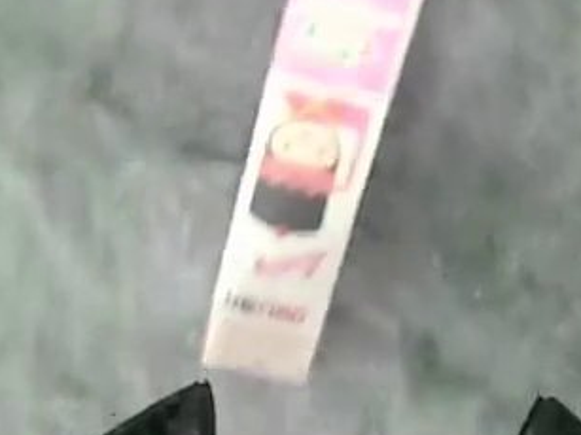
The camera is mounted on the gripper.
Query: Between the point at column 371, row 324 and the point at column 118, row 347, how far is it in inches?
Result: 1.7 inches
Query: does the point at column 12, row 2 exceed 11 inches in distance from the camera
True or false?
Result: false
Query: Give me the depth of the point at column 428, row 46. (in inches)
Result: 4.9 inches
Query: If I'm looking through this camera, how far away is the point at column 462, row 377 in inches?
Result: 5.8 inches
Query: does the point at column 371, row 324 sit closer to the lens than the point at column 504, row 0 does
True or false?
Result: false
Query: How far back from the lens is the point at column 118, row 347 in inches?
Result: 5.7 inches
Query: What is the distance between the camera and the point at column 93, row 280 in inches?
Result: 5.5 inches
